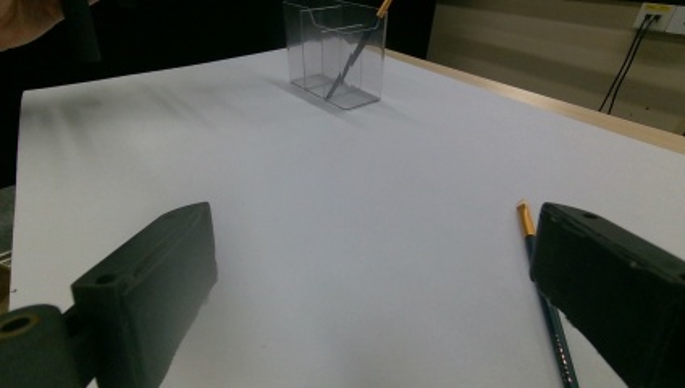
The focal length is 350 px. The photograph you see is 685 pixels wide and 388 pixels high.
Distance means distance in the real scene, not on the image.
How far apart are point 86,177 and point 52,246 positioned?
0.09 m

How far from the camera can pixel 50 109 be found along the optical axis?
416 mm

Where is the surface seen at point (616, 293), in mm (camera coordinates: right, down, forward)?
(52, 19, 67)

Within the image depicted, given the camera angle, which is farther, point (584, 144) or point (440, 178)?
point (584, 144)

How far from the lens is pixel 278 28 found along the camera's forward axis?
905 mm

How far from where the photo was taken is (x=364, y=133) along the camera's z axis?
35.9 centimetres

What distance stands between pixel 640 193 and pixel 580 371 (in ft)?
0.61

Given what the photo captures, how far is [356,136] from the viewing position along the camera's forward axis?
1.162 ft

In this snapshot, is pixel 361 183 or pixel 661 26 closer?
pixel 361 183

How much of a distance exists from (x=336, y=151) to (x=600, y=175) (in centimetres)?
22.7

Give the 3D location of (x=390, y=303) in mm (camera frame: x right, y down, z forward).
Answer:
(26, 60, 192)

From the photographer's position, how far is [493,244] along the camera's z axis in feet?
0.75

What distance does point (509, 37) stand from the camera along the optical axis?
1.38m

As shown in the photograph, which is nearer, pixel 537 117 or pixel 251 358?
pixel 251 358

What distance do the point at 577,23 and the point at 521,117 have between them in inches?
44.72

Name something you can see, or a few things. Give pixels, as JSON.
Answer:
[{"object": "loose pencil", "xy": [550, 316]}]

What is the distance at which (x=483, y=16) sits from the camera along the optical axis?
1.41 metres

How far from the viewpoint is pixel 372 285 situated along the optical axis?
7.97 inches
